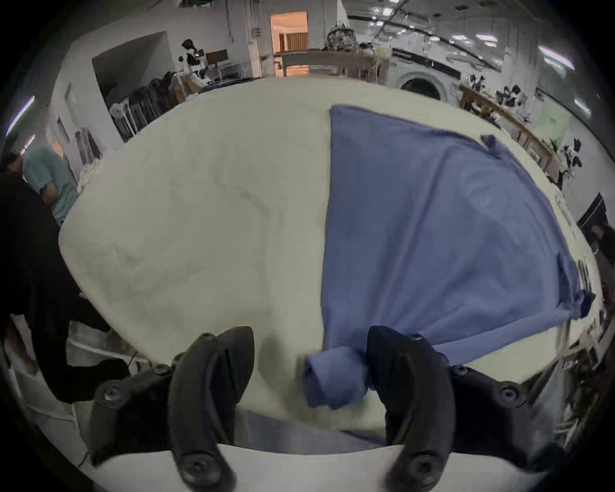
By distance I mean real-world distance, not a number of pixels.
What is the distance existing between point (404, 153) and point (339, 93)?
0.354m

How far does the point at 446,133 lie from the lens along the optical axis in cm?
27.3

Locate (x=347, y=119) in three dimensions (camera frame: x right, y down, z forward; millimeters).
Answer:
(74, -235, 281)

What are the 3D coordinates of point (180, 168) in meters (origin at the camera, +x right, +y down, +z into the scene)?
(-0.206, -0.127, 0.232)

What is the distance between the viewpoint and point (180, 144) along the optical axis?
0.874 feet

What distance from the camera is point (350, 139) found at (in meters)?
0.251

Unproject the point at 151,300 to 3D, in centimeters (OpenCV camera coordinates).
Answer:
(-20.3, 7.1, 17.5)

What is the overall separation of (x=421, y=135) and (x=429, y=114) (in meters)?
0.256

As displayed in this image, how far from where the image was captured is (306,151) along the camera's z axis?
23.3 cm

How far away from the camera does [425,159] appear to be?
0.237 metres

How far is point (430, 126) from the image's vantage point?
0.314 m

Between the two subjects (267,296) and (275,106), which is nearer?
(267,296)

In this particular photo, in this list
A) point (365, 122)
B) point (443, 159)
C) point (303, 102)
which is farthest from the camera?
point (303, 102)

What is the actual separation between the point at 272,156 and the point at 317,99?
0.945 feet

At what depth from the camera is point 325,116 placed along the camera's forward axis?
0.291 m

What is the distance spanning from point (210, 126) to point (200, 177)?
17.4 cm

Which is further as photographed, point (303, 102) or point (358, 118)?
point (303, 102)

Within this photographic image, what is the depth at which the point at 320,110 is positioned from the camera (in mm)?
311

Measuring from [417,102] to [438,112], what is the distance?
0.304 ft

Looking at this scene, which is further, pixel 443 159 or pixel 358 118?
pixel 358 118

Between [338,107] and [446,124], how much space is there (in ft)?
1.135

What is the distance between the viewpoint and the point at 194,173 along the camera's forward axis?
22.6 cm

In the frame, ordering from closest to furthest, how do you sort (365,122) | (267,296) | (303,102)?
(267,296), (365,122), (303,102)
